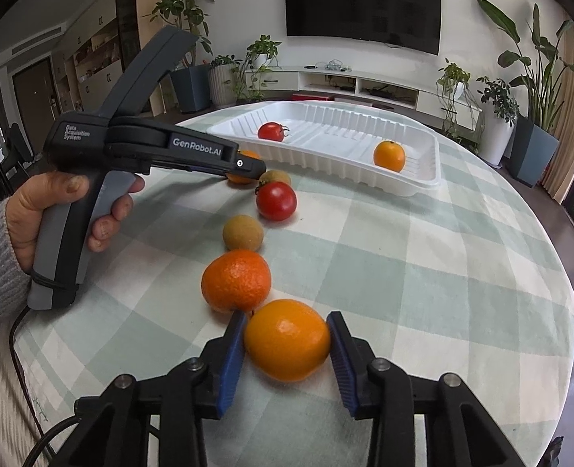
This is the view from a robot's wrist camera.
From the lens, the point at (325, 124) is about 395 mm away.
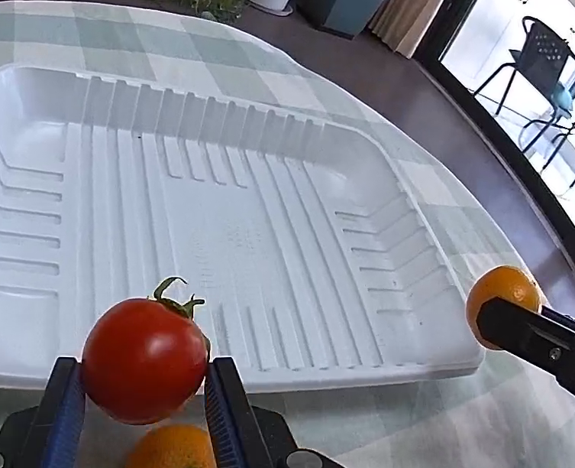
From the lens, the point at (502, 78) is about 2638 mm away.
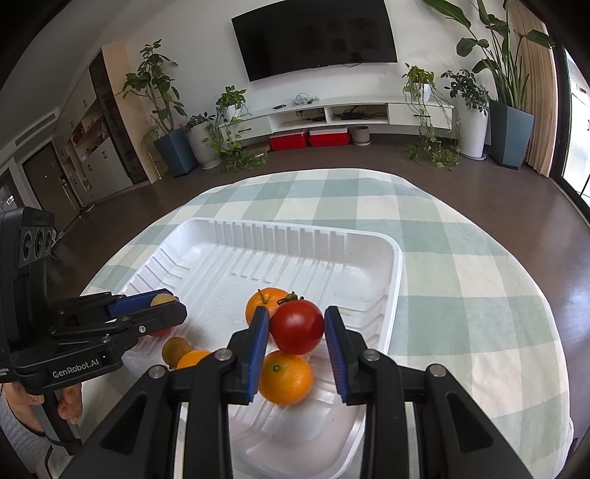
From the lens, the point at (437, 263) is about 192 mm away.
